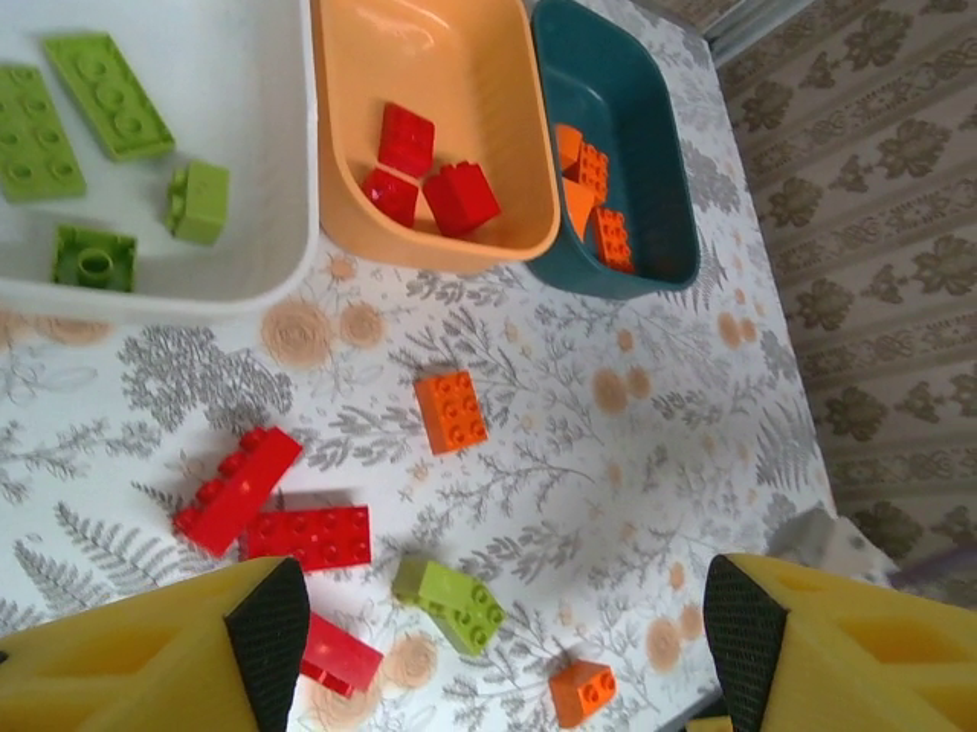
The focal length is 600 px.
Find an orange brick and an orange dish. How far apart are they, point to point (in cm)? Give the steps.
Orange brick: at (451, 414), depth ≈ 36.9 cm
Orange dish: at (460, 246), depth ≈ 34.5 cm
Offset across the image ≈ 9.9 cm
Depth offset = 36.9 - 34.5 = 2.4 cm
Distance = sqrt(offset across the image^2 + depth offset^2) = sqrt(9.9^2 + 2.4^2) = 10.2 cm
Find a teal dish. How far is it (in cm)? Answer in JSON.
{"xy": [657, 200], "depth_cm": 53.2}
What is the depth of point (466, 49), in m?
0.469
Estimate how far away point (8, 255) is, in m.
0.265
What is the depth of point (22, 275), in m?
0.267
